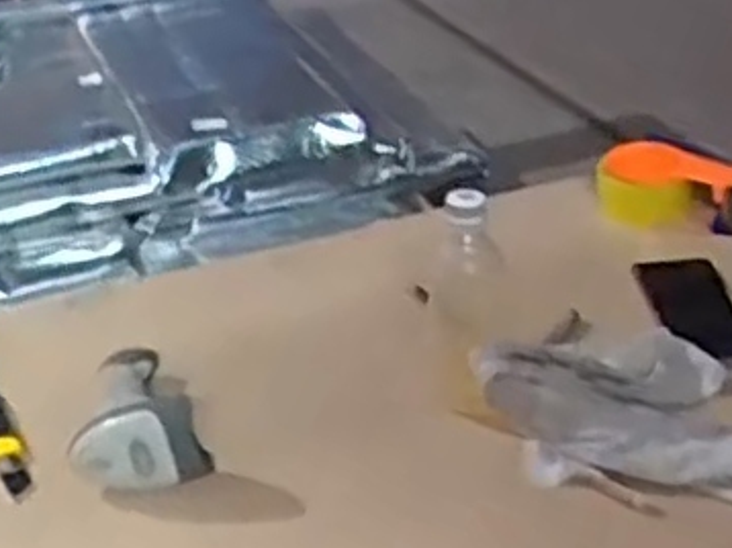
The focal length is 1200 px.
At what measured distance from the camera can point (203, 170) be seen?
2.182 m

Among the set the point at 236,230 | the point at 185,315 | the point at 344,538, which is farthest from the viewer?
the point at 236,230

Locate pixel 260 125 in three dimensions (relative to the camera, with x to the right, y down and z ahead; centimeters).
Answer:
(-19.2, -27.1, 220.3)

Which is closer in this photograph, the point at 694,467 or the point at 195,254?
the point at 694,467

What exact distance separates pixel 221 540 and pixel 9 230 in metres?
1.403

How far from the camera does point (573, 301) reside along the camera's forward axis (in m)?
1.056

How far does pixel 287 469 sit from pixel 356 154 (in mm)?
1488

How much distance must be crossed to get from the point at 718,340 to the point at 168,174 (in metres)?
1.336

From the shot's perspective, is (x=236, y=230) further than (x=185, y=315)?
Yes

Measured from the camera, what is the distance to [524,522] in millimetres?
837

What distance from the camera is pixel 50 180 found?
212.7 cm

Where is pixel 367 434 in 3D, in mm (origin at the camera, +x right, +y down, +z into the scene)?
(2, 122, 937)

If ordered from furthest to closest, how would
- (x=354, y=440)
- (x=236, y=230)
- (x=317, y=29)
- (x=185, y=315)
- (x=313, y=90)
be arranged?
(x=317, y=29), (x=313, y=90), (x=236, y=230), (x=185, y=315), (x=354, y=440)

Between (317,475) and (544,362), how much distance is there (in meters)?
0.187

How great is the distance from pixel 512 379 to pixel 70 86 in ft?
5.630

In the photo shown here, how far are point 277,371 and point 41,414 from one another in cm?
18.5

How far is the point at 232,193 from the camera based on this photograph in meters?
2.218

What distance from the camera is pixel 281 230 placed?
7.633ft

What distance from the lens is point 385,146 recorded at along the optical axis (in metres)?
2.336

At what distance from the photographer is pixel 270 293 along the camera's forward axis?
1.102m

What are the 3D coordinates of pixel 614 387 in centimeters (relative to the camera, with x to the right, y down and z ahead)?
(19.3, 8.8, 92.9)

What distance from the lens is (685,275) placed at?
1109 millimetres

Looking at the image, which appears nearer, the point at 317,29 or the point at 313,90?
the point at 313,90
